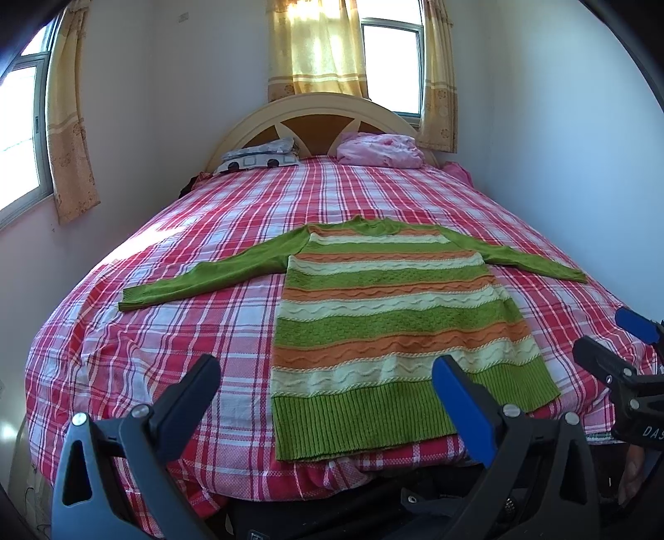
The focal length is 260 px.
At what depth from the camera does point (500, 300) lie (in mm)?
329

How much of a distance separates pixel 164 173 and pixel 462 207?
6.742 ft

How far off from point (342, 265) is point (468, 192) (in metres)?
0.835

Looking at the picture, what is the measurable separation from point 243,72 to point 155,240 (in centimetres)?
154.0

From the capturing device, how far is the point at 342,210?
2.225 ft

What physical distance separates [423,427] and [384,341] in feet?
0.368

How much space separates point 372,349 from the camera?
0.923ft

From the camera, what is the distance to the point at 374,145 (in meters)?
1.330

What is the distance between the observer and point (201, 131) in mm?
1503

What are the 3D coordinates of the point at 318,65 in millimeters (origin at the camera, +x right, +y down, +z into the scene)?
(-45, -1502, 1292)

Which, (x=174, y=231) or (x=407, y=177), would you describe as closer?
(x=174, y=231)

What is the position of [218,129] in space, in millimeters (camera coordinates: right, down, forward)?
(-780, -1128, 1515)

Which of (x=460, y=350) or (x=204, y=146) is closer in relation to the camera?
(x=460, y=350)

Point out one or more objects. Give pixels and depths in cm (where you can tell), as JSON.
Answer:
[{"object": "patterned pillow", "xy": [257, 160], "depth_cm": 139.4}, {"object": "red plaid bed", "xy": [174, 332], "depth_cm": 31.9}, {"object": "wooden headboard", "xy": [320, 121], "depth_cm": 149.9}, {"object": "wall", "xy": [560, 166]}]

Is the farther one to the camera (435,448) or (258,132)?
(258,132)

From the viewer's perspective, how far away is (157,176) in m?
1.540

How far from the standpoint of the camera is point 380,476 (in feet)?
0.642

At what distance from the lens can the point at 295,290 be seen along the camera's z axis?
0.382m
